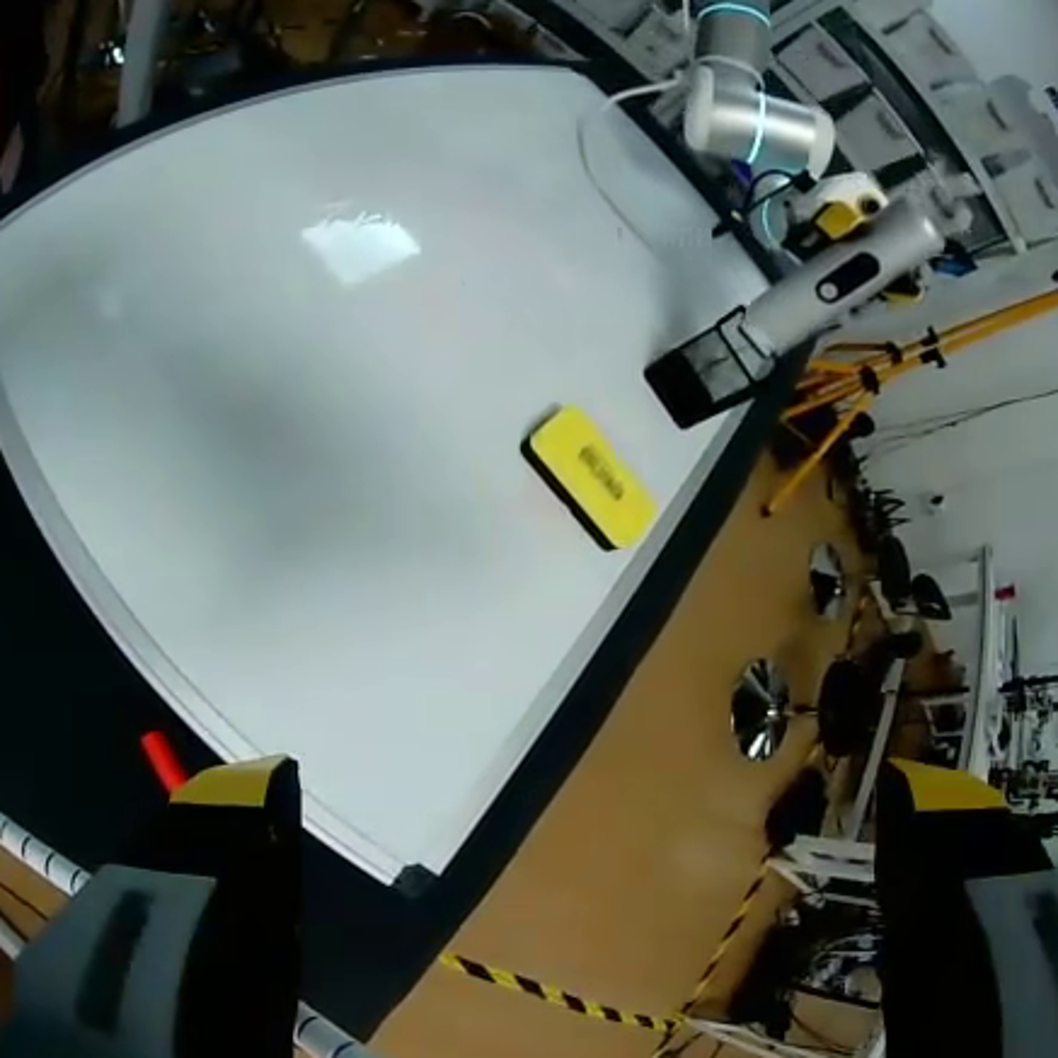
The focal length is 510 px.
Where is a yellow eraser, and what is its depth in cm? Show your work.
Location: (567, 451)
Edge pixels: (546, 422), (638, 538)
Size in pixels = √((638 − 546)² + (538 − 422)²) = 148 px
Real size ≈ 11.0 cm
Distance = focal length × real size ÷ size in pixels = 510 × 11.0 ÷ 148 = 37.9 cm
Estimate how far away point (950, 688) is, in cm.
248.4
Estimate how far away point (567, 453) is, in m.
0.361
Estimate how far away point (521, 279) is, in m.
0.399
